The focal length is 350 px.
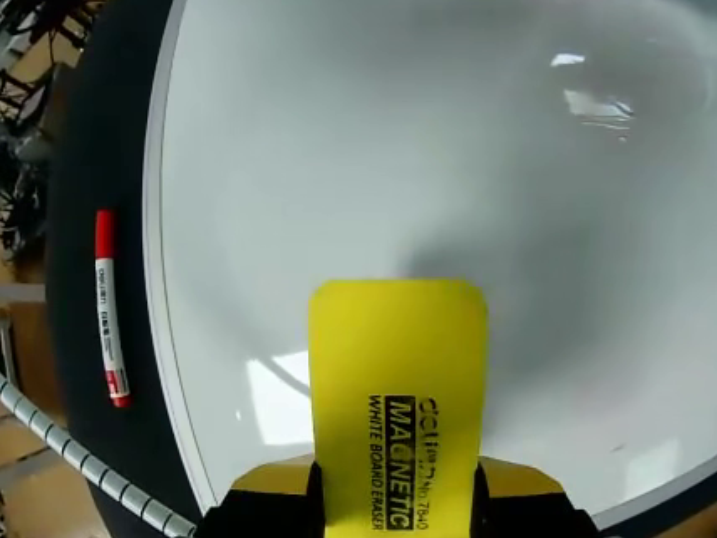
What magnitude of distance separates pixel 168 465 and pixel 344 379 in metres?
0.205

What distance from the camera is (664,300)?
0.156m

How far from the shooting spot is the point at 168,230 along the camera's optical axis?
8.08 inches

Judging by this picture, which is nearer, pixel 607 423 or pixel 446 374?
pixel 446 374

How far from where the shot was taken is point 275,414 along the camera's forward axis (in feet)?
0.604

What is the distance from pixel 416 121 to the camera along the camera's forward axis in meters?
0.188

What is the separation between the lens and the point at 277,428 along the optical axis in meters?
0.183

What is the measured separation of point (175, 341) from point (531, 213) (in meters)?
0.223

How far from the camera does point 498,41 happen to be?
7.33 inches

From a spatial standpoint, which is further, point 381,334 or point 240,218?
point 240,218

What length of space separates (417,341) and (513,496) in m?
0.048

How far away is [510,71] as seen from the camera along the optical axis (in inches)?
7.21

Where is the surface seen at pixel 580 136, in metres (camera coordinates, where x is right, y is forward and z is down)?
(0.131, 0.173, -0.085)

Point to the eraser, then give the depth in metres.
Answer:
[397, 409], 0.085 metres

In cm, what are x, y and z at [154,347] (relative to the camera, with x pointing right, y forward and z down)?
(-13.5, 20.0, 4.7)

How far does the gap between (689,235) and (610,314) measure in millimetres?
90

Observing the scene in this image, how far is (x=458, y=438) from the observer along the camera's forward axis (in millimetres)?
82

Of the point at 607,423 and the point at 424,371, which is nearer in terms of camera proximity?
the point at 424,371
